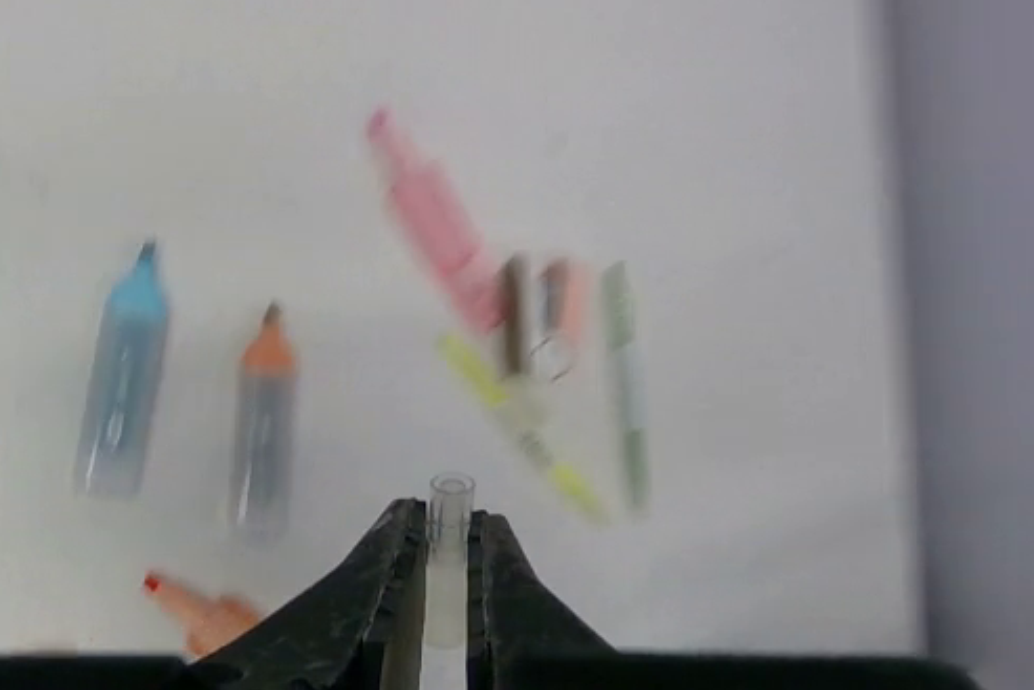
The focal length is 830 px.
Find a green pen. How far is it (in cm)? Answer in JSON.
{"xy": [623, 391], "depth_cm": 47.0}
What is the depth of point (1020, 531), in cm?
59.3
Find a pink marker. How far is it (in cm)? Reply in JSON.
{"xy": [433, 223], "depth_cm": 40.0}
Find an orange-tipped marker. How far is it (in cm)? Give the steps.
Position in the image: (259, 424)
Endpoints: (257, 542), (271, 305)
Size in pixels = sqrt((271 - 257)**2 + (542 - 305)**2) = 237 px
True size ~ 10.5 cm
Depth = focal length * true size / size in pixels = 830 * 10.5 / 237 = 36.8 cm
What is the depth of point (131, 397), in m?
0.333
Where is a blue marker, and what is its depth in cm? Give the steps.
Position in the image: (124, 376)
Endpoints: (105, 491), (149, 241)
Size in pixels = sqrt((149 - 105)**2 + (491 - 241)**2) = 254 px
True size ~ 10.4 cm
Depth = focal length * true size / size in pixels = 830 * 10.4 / 254 = 34.0 cm
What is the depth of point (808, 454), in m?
0.553
